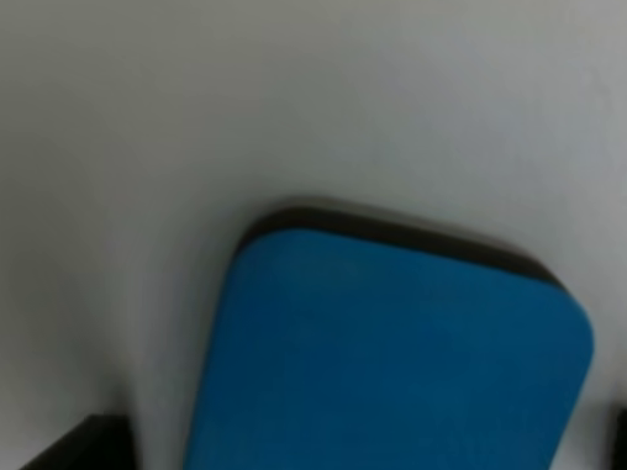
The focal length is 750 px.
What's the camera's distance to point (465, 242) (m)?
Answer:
0.112m
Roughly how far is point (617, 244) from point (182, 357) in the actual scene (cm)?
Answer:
7.0cm
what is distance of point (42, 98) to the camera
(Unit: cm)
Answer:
10.6cm
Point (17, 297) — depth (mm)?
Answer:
117mm
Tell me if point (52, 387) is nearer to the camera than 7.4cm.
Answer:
no
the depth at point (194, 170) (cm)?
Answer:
10.9cm
